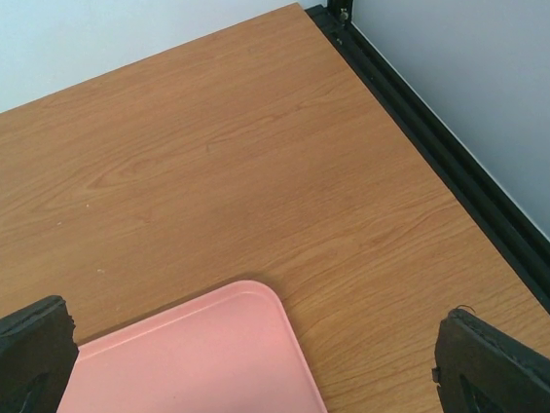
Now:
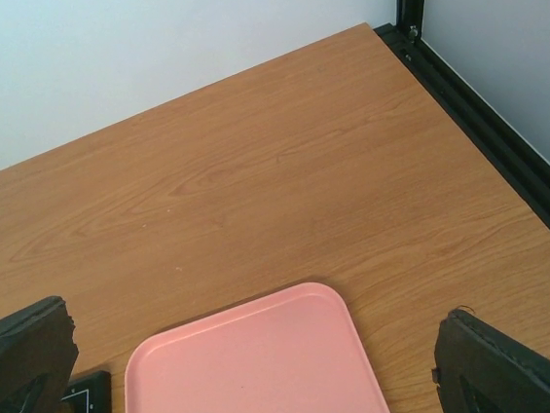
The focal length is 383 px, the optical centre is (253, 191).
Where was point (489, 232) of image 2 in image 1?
[417, 220]
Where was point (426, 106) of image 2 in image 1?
[358, 92]
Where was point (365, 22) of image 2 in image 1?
[296, 2]
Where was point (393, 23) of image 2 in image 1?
[324, 5]
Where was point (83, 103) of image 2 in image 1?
out of view
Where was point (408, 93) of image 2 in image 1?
[340, 78]
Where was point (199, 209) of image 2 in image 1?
[122, 204]
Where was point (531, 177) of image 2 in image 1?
[453, 164]
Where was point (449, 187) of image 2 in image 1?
[380, 176]
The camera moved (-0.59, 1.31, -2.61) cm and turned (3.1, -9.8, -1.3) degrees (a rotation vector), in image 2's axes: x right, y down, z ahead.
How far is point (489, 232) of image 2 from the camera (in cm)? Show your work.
Same point in image 1: (417, 220)
Lens distortion: small
Corrected for the turn = (417, 220) rotated by (-3.1, 9.8, 1.3) degrees = (502, 250)
Parallax in y = 250 - 232 = 18 px
Pixels from centre = 250 - 191 = 59 px
Depth = (focal length * move down - pixels from centre * move ahead) / parallax = (383 * 1.31 - 59 * (-2.61)) / 18 = (501.73 - (-153.99)) / 18 = 655.72 / 18 = 36.4 cm
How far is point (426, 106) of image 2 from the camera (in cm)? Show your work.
Same point in image 1: (358, 92)
Lens distortion: small
Corrected for the turn = (358, 92) rotated by (-3.1, 9.8, 1.3) degrees = (433, 111)
Parallax in x = 433 - 426 = 7 px, too small to triangulate
Depth by eye: about 46.7 cm
